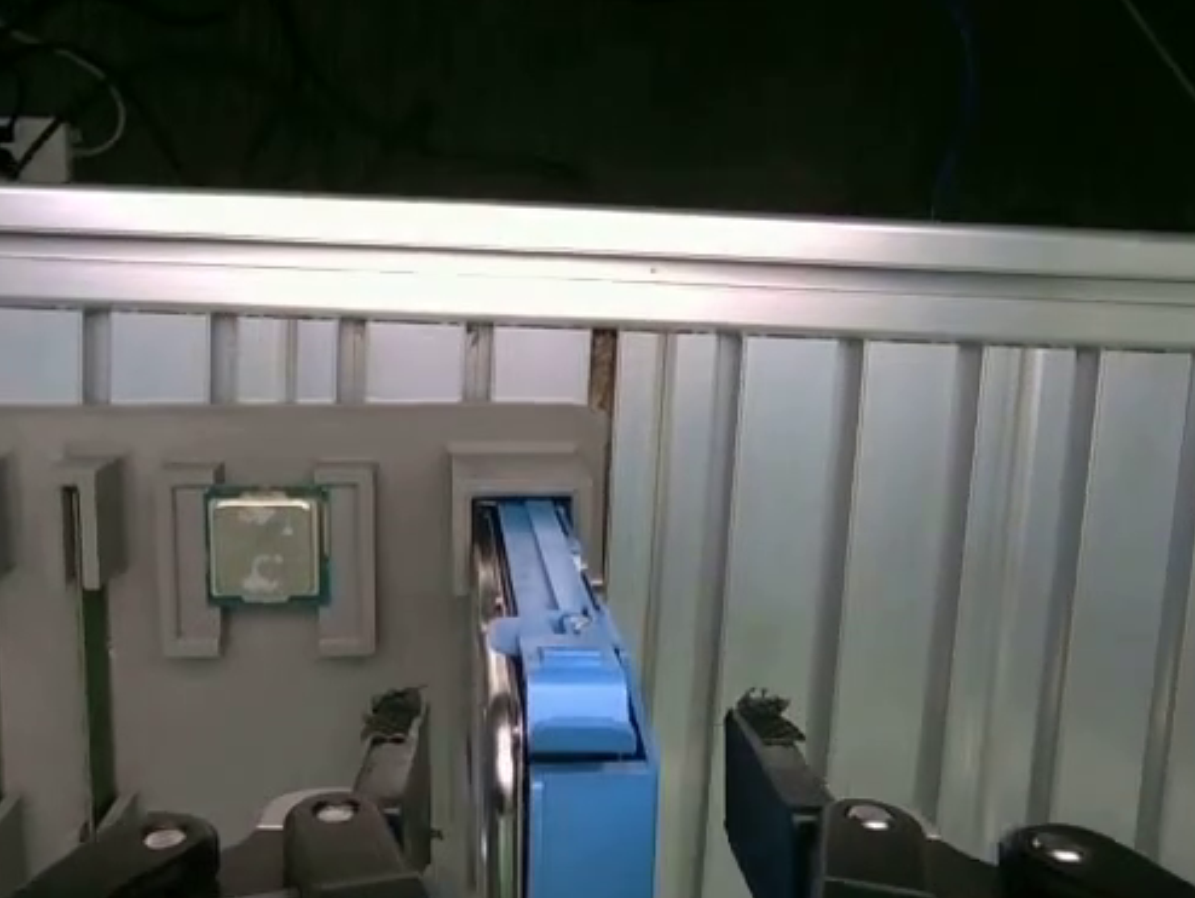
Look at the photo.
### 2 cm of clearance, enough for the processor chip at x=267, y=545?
no

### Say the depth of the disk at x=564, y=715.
roughly 15.3 cm

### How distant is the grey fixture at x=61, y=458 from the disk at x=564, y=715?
roughly 19.8 cm

